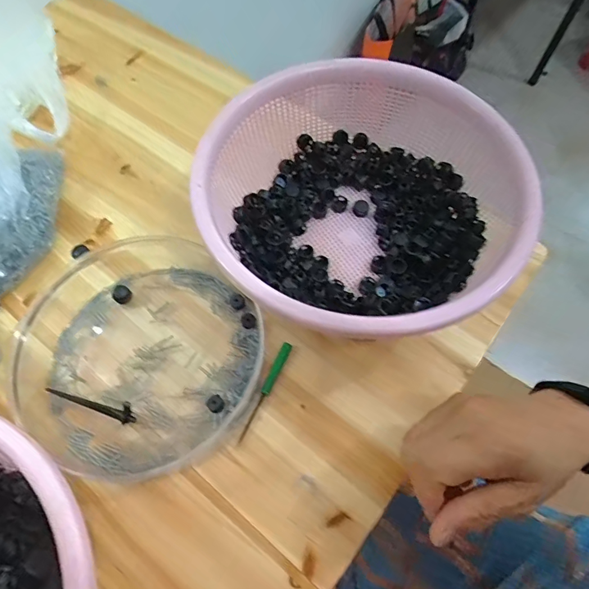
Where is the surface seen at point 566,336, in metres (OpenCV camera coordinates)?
(0.767, 0.120, 1.144)

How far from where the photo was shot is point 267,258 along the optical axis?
39.1cm

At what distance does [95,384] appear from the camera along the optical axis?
0.360 metres

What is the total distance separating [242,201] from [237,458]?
245mm

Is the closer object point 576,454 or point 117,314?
point 576,454

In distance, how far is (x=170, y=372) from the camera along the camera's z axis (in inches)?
14.42

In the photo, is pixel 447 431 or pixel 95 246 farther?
pixel 95 246

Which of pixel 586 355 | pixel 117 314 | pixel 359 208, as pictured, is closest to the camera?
pixel 117 314

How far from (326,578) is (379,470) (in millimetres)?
86

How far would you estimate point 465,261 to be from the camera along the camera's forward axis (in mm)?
369

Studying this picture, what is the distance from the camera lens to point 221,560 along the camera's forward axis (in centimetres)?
30.7

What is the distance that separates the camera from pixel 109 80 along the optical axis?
54.4 cm

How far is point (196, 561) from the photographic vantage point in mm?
307

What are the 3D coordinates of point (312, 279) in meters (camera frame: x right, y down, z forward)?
(0.017, -0.014, 0.384)

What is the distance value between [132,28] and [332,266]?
484 mm

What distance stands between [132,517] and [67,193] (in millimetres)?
345

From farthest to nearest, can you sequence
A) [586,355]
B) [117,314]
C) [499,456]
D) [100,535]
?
[586,355] → [117,314] → [100,535] → [499,456]

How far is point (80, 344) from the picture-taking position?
37.8cm

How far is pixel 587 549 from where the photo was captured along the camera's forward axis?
449mm

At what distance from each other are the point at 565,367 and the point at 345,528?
45.69 inches

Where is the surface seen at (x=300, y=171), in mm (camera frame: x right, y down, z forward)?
(7, -136, 449)

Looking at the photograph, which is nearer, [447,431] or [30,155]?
[447,431]

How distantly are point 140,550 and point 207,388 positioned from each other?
0.421 ft
